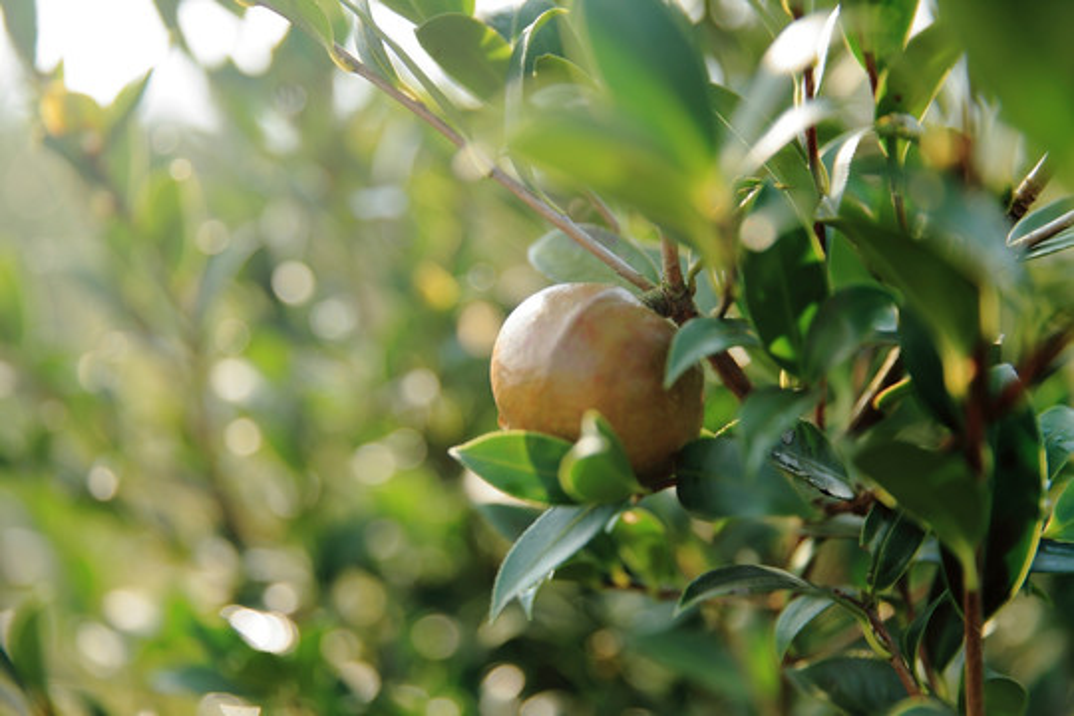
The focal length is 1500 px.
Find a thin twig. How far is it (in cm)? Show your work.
Position in the image: (494, 170)
Edges: (335, 46), (649, 289)
Apparent size = sqrt((649 - 335)**2 + (289 - 46)**2) = 397 px
Real size ~ 7.3 cm
Distance from the camera = focal length * real size / apparent size = 1500 * 7.3 / 397 = 27.6 cm
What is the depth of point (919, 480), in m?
0.233
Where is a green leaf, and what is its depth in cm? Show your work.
Position in the image: (1013, 498)
Edges: (993, 613), (1013, 370)
Apparent size = sqrt((1013 - 993)**2 + (613 - 370)**2) = 244 px
Real size ~ 4.1 cm
Distance from the camera = focal length * real size / apparent size = 1500 * 4.1 / 244 = 25.2 cm
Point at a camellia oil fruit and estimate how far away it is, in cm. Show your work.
Position in the image: (595, 372)
Edges: (504, 323), (699, 428)
Apparent size = sqrt((699 - 504)**2 + (428 - 323)**2) = 221 px
Real size ~ 4.0 cm
Distance from the camera = focal length * real size / apparent size = 1500 * 4.0 / 221 = 27.1 cm
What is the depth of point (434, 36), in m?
0.277
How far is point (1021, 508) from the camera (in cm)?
25.5
